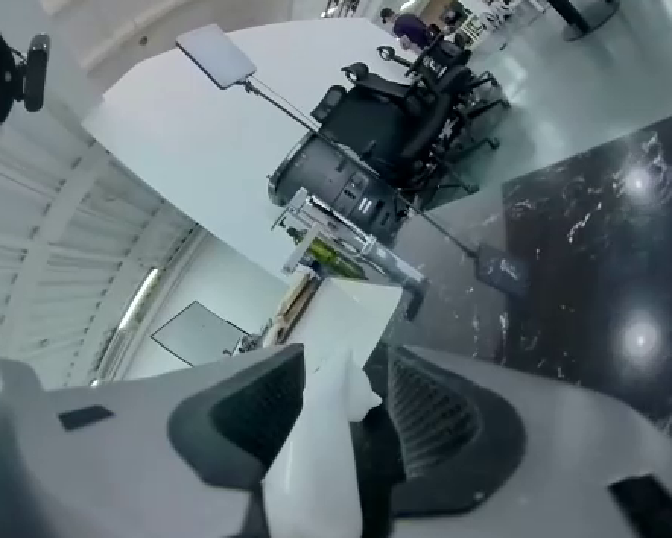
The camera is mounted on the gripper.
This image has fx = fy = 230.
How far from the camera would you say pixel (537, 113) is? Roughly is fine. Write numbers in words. eighty-six centimetres
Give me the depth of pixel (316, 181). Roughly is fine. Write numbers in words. one hundred forty-two centimetres
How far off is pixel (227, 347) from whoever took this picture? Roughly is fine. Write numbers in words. two hundred eighty-eight centimetres
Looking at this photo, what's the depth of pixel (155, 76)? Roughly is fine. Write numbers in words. one hundred fifty-seven centimetres
